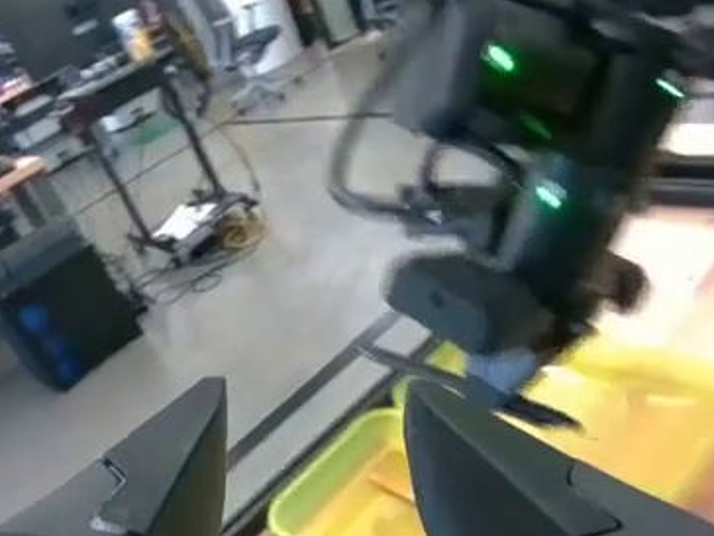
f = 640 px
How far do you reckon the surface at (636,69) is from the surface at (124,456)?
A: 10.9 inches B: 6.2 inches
A
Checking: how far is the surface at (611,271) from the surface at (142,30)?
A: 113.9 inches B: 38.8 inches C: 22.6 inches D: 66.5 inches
A
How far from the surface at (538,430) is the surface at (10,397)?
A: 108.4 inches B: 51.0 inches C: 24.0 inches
A
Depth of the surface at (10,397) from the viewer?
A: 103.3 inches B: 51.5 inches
A
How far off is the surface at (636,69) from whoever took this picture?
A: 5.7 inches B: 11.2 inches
B
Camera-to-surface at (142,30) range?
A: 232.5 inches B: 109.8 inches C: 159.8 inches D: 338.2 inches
B
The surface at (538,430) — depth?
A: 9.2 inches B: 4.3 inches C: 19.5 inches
C
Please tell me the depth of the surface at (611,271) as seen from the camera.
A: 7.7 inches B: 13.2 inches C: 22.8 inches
B
